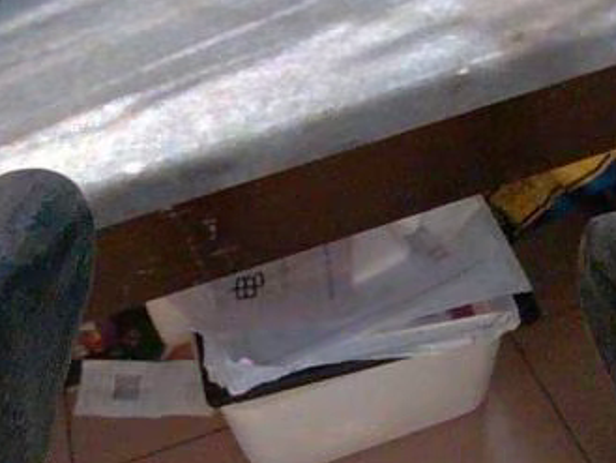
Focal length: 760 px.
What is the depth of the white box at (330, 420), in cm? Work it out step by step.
Real size ≈ 27.2 cm
Endpoints: (240, 444), (490, 378)
Size in the image = sqrt((490 - 240)^2 + (444 - 378)^2) = 259 px
Distance from the camera = focal length * real size / size in the image = 760 * 27.2 / 259 = 79.8 cm
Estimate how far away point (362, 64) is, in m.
0.221
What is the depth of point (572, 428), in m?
0.853
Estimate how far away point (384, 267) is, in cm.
72.4
